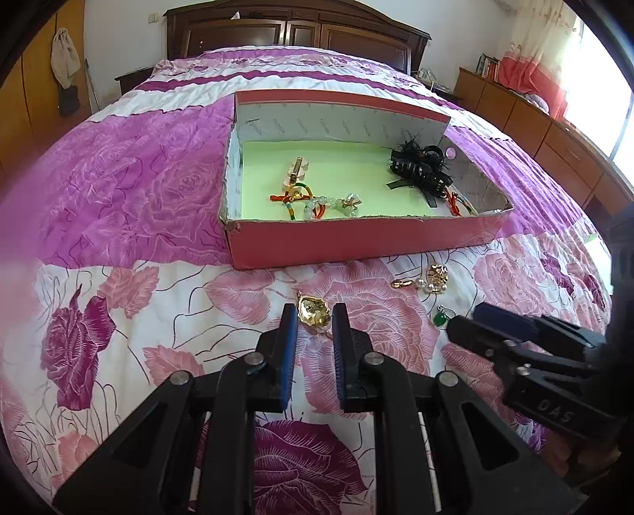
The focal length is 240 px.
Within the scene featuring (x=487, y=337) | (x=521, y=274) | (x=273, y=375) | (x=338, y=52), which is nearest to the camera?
(x=273, y=375)

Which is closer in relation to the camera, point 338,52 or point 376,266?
point 376,266

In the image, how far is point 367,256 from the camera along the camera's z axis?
18.2cm

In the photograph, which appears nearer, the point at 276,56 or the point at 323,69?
the point at 323,69

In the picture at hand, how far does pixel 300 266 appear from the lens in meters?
0.173

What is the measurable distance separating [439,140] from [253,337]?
32.9cm

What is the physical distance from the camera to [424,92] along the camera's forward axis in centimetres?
94.5

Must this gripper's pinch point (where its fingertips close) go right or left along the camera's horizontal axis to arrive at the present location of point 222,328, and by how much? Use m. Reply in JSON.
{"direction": "left", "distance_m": 0.054}

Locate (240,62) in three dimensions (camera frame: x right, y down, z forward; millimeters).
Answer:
(-352, -925, 879)

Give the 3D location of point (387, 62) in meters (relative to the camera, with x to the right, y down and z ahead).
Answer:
(0.574, -1.453, 1.375)

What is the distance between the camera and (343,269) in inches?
7.03

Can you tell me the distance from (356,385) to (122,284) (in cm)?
17.0

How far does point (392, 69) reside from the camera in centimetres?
121.9

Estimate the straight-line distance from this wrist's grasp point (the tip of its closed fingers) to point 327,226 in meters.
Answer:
0.053

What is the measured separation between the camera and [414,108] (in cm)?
23.8

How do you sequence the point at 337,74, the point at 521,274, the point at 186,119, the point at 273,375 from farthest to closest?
the point at 337,74 → the point at 186,119 → the point at 521,274 → the point at 273,375

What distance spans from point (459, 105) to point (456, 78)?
32.1 cm

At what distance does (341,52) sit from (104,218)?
1.847 metres

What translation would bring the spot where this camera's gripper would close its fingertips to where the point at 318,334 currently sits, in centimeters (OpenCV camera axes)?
(0.4, 1.6, 1.5)

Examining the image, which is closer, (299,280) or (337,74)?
(299,280)

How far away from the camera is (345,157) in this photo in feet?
0.918

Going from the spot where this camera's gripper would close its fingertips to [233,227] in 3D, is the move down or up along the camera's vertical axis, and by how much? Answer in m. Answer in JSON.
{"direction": "up", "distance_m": 0.049}

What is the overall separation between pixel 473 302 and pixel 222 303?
0.632ft

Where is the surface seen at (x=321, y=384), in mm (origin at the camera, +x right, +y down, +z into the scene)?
(5, 75, 125)

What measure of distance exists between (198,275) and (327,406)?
4.67 inches

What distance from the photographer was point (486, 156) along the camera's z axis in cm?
40.7

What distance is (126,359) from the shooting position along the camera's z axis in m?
0.104
